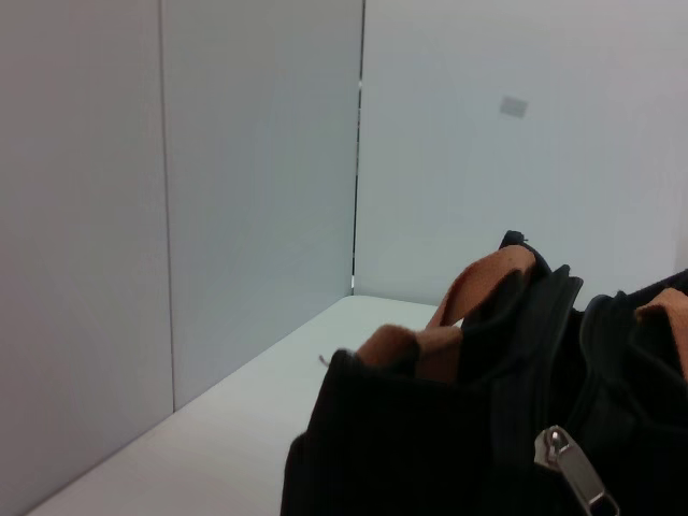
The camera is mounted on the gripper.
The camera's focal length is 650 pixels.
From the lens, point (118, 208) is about fifty centimetres away.
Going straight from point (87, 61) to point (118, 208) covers eleven centimetres.
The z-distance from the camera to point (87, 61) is forty-five centimetres.
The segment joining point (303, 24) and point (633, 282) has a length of fifty centimetres.
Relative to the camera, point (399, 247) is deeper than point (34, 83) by forty-nine centimetres.
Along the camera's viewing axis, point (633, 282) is eighty-one centimetres out.
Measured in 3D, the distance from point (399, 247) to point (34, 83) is fifty-seven centimetres.
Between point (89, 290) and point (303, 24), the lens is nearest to point (89, 290).
